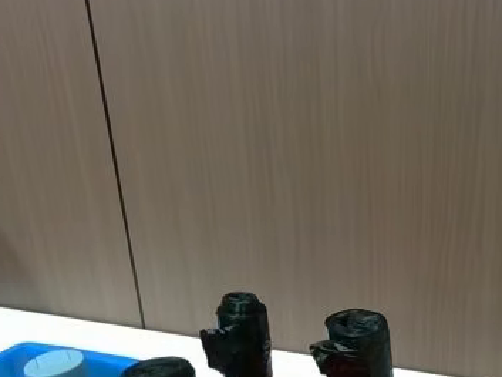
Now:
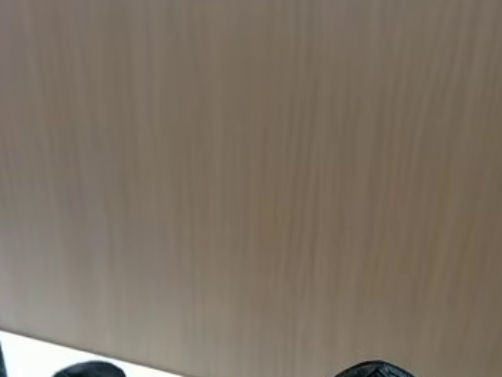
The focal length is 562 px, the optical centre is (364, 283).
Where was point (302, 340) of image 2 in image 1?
[471, 317]
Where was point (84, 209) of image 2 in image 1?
[275, 220]
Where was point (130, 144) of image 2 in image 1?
[317, 159]
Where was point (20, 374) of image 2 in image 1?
hidden
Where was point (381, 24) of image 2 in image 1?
out of view
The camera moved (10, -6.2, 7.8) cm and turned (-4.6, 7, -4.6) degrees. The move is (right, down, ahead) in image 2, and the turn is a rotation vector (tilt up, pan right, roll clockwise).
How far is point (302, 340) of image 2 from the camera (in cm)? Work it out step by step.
Same point in image 1: (471, 317)
Lens distortion: small
With the camera's turn undone = (471, 317) rotated by (4.6, -7, 4.6) degrees = (400, 277)
Disparity in x = 400 - 302 = 98 px
Pixels from centre = 400 - 364 = 36 px
Depth = (focal length * move right - pixels from centre * move ahead) / disparity = (562 * 10 - 36 * 7.8) / 98 = (5620 - 280.8) / 98 = 5339.2 / 98 = 54.5 cm
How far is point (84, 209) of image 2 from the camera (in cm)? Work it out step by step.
Same point in image 1: (275, 220)
Lens distortion: small
With the camera's turn undone = (275, 220) rotated by (4.6, -7, 4.6) degrees = (209, 161)
Disparity in x = 209 - 84 = 125 px
Pixels from centre = 209 - 364 = -155 px
Depth = (focal length * move right - pixels from centre * move ahead) / disparity = (562 * 10 - (-155) * 7.8) / 125 = (5620 - (-1209)) / 125 = 6829 / 125 = 54.6 cm
